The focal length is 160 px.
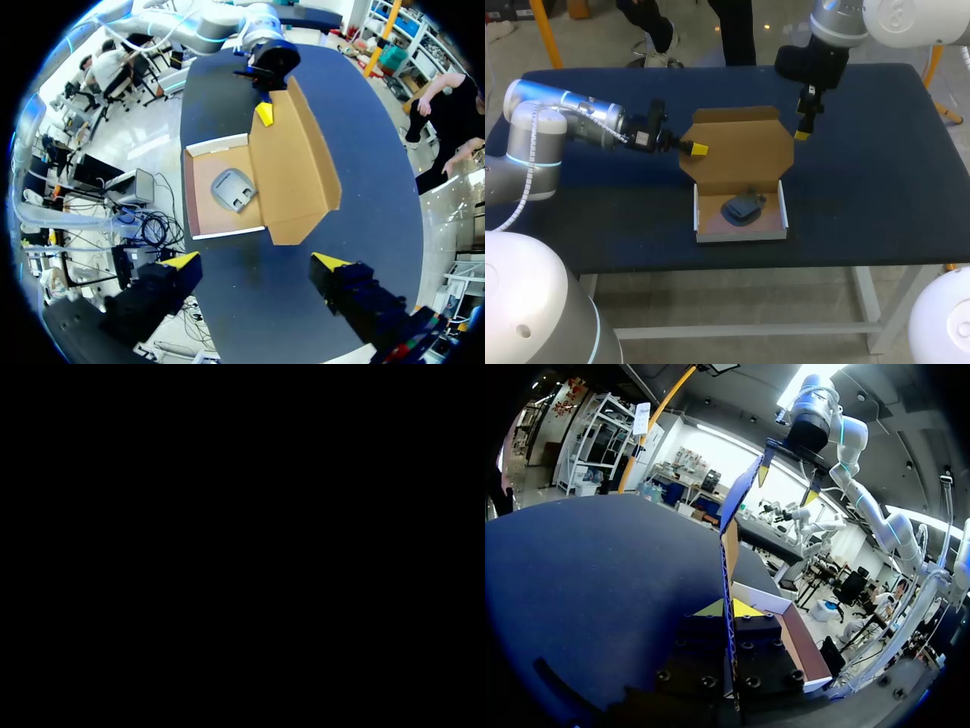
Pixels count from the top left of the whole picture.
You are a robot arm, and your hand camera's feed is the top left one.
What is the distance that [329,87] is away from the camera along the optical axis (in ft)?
1.274

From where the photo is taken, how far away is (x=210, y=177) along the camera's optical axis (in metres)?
0.348

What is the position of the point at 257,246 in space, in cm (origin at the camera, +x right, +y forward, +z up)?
(0.8, 31.5, -10.7)

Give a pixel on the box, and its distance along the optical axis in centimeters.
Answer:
(198, 190), 34.6 centimeters

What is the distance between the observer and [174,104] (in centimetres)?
136.2

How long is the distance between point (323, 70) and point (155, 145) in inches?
57.50

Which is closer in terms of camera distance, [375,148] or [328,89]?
[375,148]

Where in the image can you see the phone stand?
(234,190)

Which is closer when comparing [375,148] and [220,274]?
[220,274]

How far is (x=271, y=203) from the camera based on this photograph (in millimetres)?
268

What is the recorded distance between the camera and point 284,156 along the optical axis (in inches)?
8.95

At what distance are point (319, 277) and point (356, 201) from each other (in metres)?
0.300

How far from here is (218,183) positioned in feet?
1.081

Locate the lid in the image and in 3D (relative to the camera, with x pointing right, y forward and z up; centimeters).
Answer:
(295, 159), at (5.7, 20.5, 4.6)

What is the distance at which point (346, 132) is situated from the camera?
1.158ft

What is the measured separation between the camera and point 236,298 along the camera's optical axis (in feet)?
0.971

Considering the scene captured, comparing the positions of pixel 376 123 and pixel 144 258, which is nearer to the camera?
pixel 376 123

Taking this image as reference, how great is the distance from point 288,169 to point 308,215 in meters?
0.073

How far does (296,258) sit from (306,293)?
0.090m

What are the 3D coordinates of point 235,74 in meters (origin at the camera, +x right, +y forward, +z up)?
(-0.032, 0.220, 0.210)
